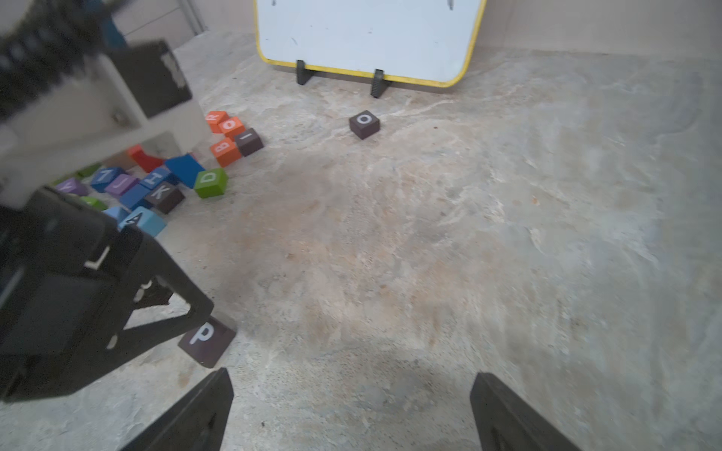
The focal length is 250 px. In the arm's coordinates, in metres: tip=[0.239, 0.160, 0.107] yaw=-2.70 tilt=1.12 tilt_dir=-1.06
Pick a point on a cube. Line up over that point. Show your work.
Cube: at (249, 143)
Where the gripper would land: (371, 412)
Gap right in the picture: about -0.153 m
Gap up in the picture: about 0.285 m
Picture right, in the arm's axes = (cos(yaw), sin(yaw)) = (cos(-2.70), sin(-2.70)) = (-0.904, -0.427)
Picture up, in the arm's axes = (-sin(yaw), cos(yaw)) = (0.427, -0.904)
Move = gap right * picture right + gap up * picture up = -0.153 * (-0.904, -0.427) + 0.285 * (0.427, -0.904) = (0.260, -0.192) m
New position = tip + move = (0.239, 0.160) + (0.260, -0.192) = (0.499, -0.032) m
Distance to move = sqrt(0.260^2 + (-0.192)^2) = 0.323 m
Already lined up (within 0.02 m)? 0.323 >= 0.02, so no
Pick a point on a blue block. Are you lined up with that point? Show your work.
Blue block: at (144, 218)
Where the gripper would land: (371, 412)
Gap right in the picture: about -0.243 m
Gap up in the picture: about 0.166 m
Picture right, in the arm's axes = (cos(yaw), sin(yaw)) = (cos(-2.70), sin(-2.70)) = (-0.904, -0.427)
Picture up, in the arm's axes = (-sin(yaw), cos(yaw)) = (0.427, -0.904)
Move = gap right * picture right + gap up * picture up = -0.243 * (-0.904, -0.427) + 0.166 * (0.427, -0.904) = (0.291, -0.046) m
New position = tip + move = (0.239, 0.160) + (0.291, -0.046) = (0.530, 0.114) m
Distance to move = sqrt(0.291^2 + (-0.046)^2) = 0.295 m
Lined up (within 0.02 m)? 0.295 >= 0.02, so no
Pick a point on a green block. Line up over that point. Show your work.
Green block: at (211, 180)
Where the gripper would land: (371, 412)
Gap right in the picture: about -0.183 m
Gap up in the picture: about 0.218 m
Picture right, in the arm's axes = (cos(yaw), sin(yaw)) = (cos(-2.70), sin(-2.70)) = (-0.904, -0.427)
Picture up, in the arm's axes = (-sin(yaw), cos(yaw)) = (0.427, -0.904)
Move = gap right * picture right + gap up * picture up = -0.183 * (-0.904, -0.427) + 0.218 * (0.427, -0.904) = (0.259, -0.119) m
New position = tip + move = (0.239, 0.160) + (0.259, -0.119) = (0.498, 0.041) m
Distance to move = sqrt(0.259^2 + (-0.119)^2) = 0.285 m
Already lined up (within 0.02 m)? 0.285 >= 0.02, so no
